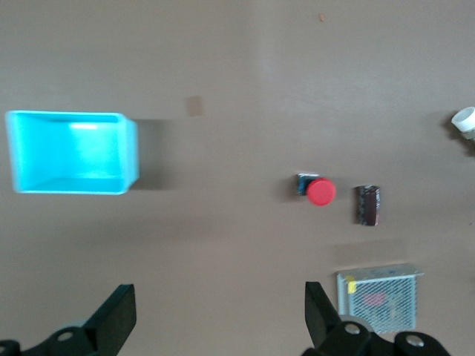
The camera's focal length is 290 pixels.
How do I get the red cap located at 320,190 to the location of the box located at 63,152? Answer in camera directions: left/right, up/down, forward/back.
[A] right by 15 in / up by 2 in / forward by 2 in
[B] right by 15 in / down by 2 in / forward by 2 in
[C] left by 15 in / up by 2 in / forward by 2 in
[D] left by 15 in / down by 2 in / forward by 2 in
=> C
Can you confirm whether the red cap located at 320,190 is narrower than 3 in?
[A] No
[B] Yes
=> B
